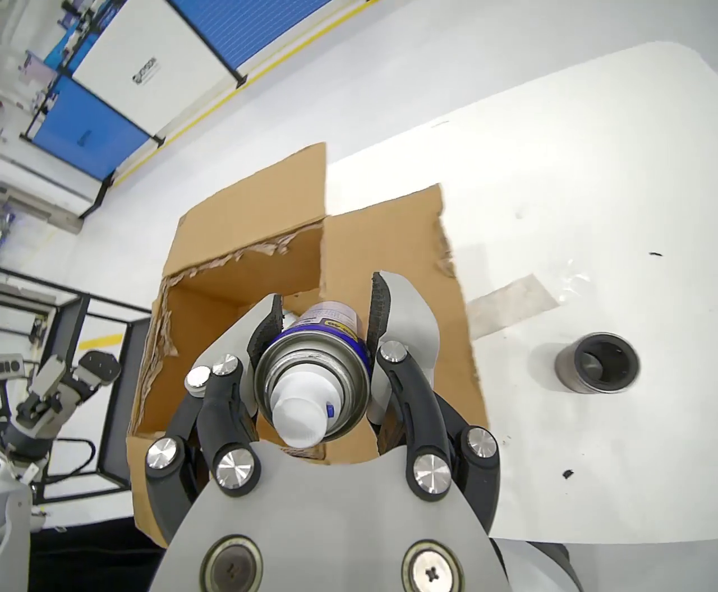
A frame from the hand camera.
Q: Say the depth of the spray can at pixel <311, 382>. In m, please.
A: 0.081 m
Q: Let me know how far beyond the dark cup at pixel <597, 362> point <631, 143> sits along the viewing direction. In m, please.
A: 0.060 m
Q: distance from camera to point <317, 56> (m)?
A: 2.114 m
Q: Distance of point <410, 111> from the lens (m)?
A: 1.457 m
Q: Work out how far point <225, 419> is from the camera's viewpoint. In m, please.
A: 0.068 m
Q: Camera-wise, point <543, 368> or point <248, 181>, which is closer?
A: Point <543, 368>
